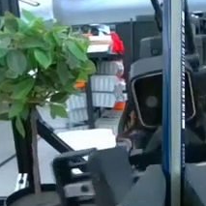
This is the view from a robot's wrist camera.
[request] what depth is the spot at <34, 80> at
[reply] About 48.5 cm
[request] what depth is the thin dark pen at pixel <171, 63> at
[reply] About 9.9 cm
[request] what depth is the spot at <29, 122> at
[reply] About 58.1 cm
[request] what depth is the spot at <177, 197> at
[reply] About 9.3 cm
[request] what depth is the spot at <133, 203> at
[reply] About 7.3 cm
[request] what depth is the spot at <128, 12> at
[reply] About 517.7 cm
